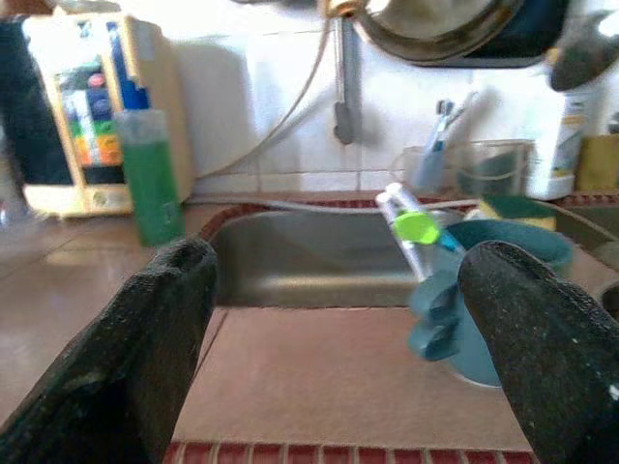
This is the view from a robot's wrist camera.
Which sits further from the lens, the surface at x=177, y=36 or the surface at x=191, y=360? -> the surface at x=177, y=36
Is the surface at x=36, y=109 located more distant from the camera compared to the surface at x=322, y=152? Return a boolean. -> false
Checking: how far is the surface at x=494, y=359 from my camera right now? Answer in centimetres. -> about 8.7cm
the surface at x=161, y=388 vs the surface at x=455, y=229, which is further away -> the surface at x=455, y=229
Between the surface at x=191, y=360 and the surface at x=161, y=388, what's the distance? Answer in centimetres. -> about 1.4cm
